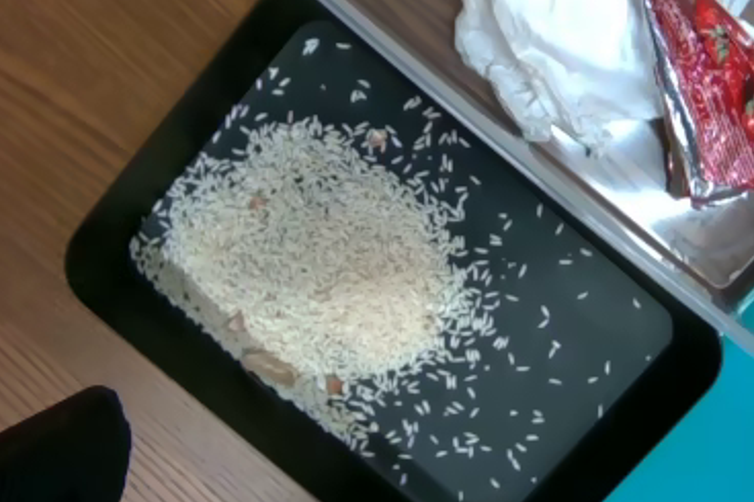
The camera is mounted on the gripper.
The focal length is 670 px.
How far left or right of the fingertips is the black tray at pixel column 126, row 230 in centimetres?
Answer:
My estimate is 16.9 cm left.
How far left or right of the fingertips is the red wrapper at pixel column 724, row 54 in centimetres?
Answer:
My estimate is 11.8 cm right.
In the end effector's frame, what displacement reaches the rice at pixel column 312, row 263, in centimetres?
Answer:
Move 7.1 cm left, 11.4 cm down and 22.4 cm forward.
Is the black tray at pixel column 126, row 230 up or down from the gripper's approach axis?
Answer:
Shift down.
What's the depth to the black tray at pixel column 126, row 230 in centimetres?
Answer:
Close to 34.7 cm.
